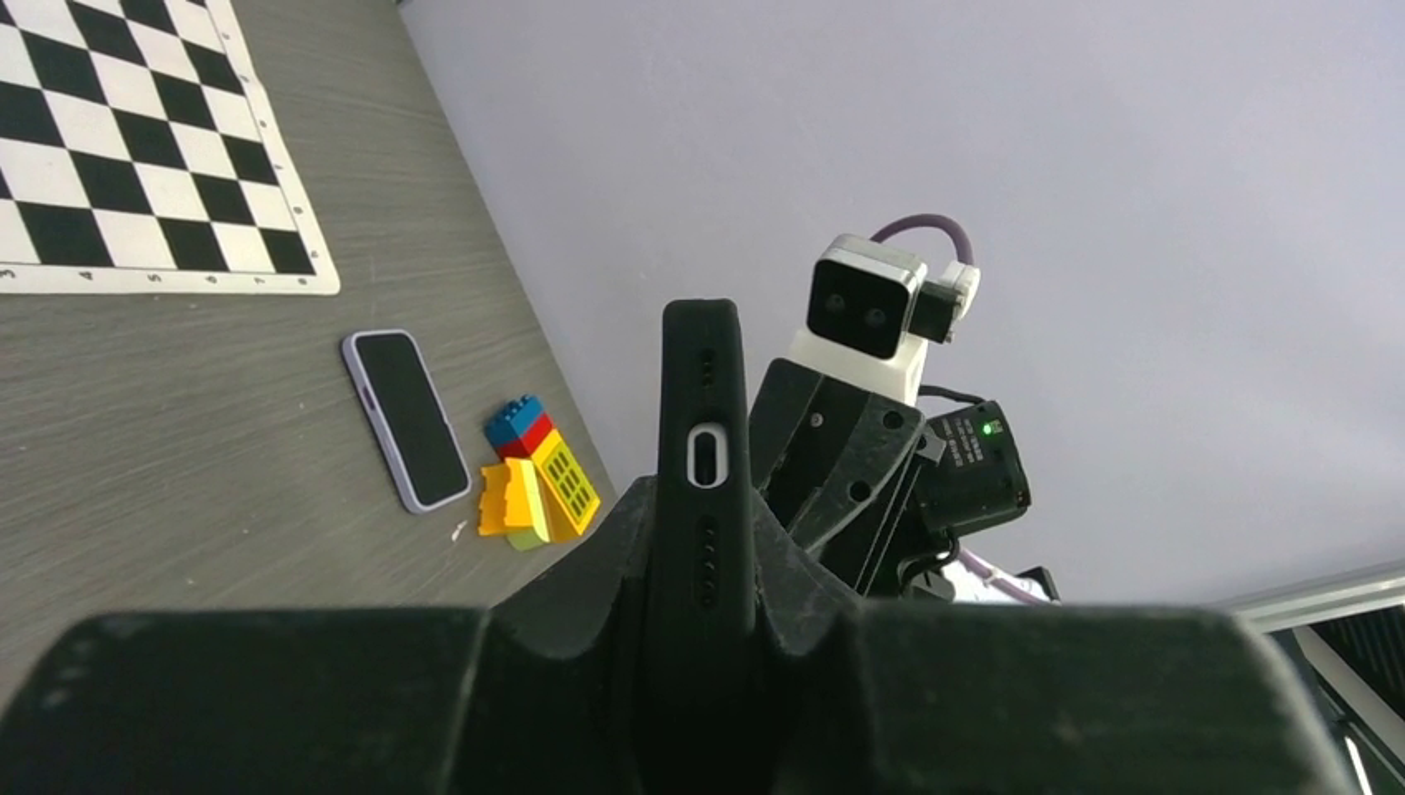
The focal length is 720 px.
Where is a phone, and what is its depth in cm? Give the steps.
Position in the image: (383, 356)
Opposite edges: (372, 332), (443, 503)
Span in the image = √((443 − 372)² + (503 − 332)²) = 185 px
Physical span ≈ 15.1 cm
Distance from the camera = focal length × physical span ÷ span in the image = 720 × 15.1 ÷ 185 = 58.8 cm
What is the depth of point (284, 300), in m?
0.523
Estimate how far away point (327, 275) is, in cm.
56.9
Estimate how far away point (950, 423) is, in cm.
35.4
